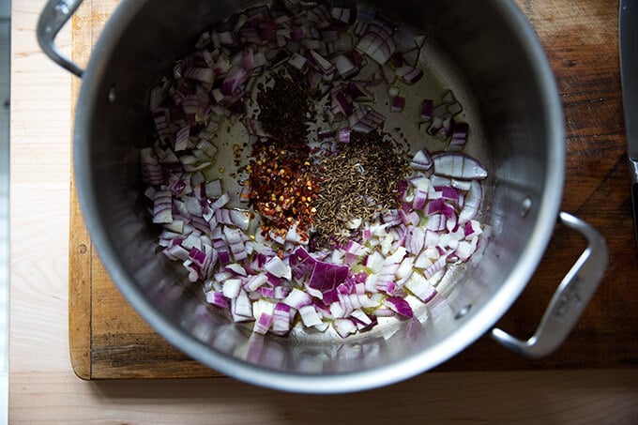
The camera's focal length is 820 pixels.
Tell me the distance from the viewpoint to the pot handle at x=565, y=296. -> 47.8 cm
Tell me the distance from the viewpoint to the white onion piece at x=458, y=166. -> 59.3 cm
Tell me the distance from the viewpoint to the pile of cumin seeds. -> 59.2 cm
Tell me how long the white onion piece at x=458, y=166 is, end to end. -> 3.9 cm
